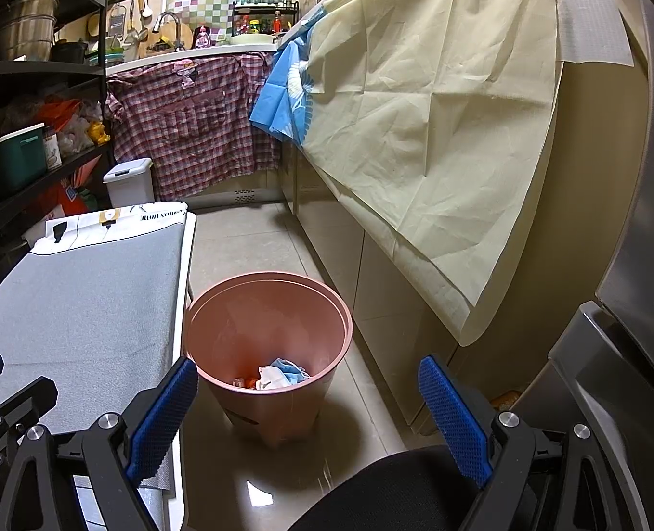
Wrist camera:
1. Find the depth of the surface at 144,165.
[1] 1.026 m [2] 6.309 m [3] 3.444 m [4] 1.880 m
[1]
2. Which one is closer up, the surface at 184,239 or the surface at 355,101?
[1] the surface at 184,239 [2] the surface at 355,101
[2]
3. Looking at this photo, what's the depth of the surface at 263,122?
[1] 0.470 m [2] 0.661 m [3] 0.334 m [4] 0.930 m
[4]
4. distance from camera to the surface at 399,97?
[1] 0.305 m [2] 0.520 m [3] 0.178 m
[1]
